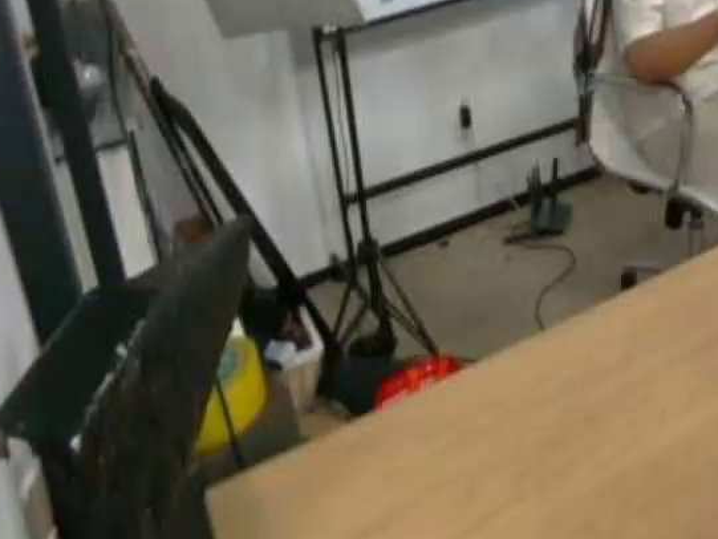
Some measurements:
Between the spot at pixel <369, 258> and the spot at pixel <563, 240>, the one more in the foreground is the spot at pixel <369, 258>.
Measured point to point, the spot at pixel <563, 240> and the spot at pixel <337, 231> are 3.4 feet apart.
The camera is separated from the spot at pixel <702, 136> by 5.5 feet.
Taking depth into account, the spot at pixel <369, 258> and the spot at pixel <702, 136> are 3.4 feet apart.
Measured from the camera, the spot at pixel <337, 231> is 9.8 feet away.
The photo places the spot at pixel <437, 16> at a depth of 9.5 feet.
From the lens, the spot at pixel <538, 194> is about 10.0 feet away.
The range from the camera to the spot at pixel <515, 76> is 10.1 feet.
